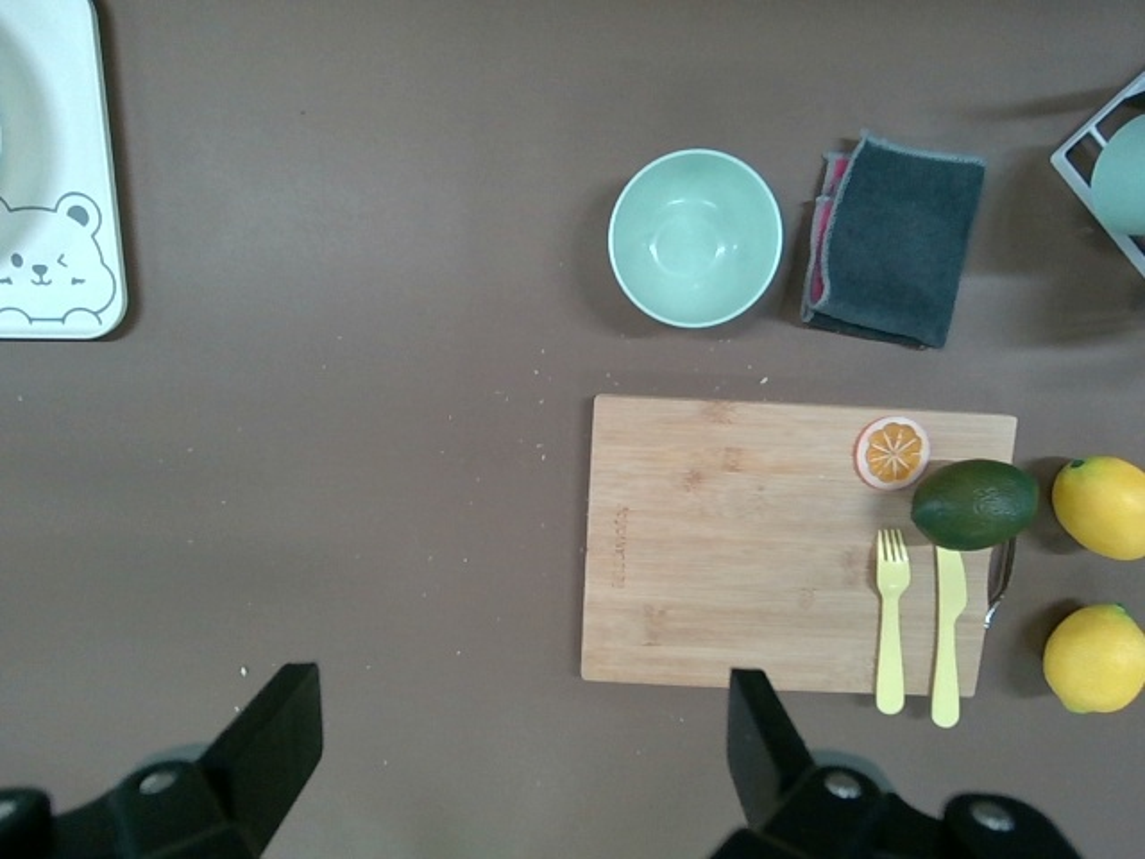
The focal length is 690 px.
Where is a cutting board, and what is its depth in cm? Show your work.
Pixel: (729, 553)
Endpoints: (791, 690), (804, 405)
Size in pixels = √((804 − 791)² + (690 − 405)²) = 285 px
Actual size ≈ 23.8 cm
Distance from the camera = focal length × actual size / size in pixels = 690 × 23.8 / 285 = 57.6 cm
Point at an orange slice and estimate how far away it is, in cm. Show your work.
Pixel: (891, 451)
Endpoints: (856, 452), (929, 452)
Size in pixels = 929 − 856 = 73 px
Actual size ≈ 5.6 cm
Distance from the camera = focal length × actual size / size in pixels = 690 × 5.6 / 73 = 52.9 cm
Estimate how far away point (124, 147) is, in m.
0.524
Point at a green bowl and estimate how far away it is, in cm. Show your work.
Pixel: (698, 228)
Endpoints: (695, 149), (695, 326)
Size in pixels = 326 − 149 = 177 px
Actual size ≈ 12.0 cm
Distance from the camera = focal length × actual size / size in pixels = 690 × 12.0 / 177 = 46.8 cm
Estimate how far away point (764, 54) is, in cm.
50.3
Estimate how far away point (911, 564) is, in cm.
54.9
